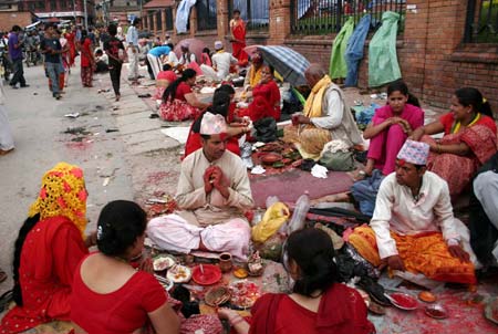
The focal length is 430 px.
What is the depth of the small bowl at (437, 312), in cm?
292.2
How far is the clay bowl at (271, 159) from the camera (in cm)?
602.9
